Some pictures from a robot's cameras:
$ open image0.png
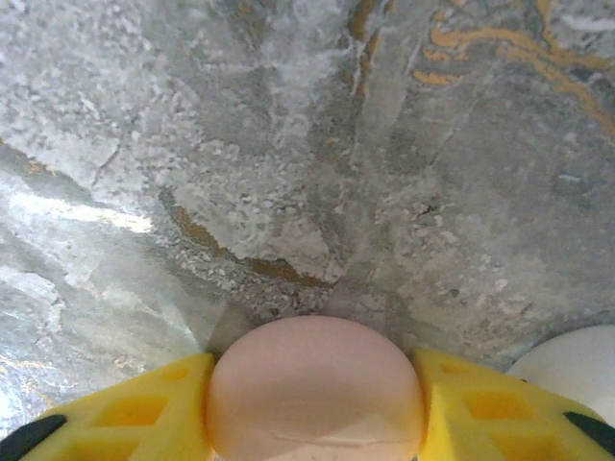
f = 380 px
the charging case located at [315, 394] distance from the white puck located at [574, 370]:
0.06 metres
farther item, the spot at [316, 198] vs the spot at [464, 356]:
the spot at [464, 356]
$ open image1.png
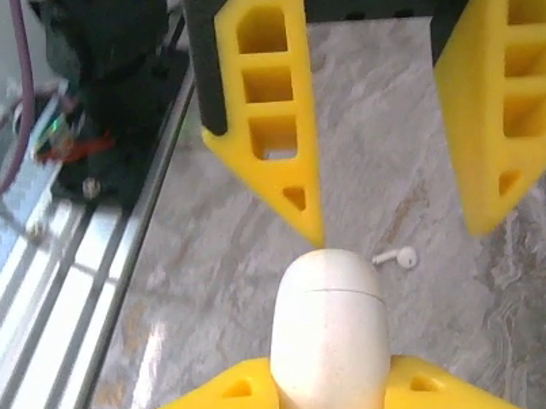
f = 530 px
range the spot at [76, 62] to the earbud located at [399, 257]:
0.27 metres
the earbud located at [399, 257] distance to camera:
0.39 metres
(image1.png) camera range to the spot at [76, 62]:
0.38 metres
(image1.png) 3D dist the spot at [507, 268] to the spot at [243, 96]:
0.33 metres
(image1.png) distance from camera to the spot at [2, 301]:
0.40 metres
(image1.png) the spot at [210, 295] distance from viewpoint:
0.39 metres
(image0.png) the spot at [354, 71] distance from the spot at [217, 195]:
0.03 metres
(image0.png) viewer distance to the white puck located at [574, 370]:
0.08 metres
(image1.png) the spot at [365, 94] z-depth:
0.51 metres
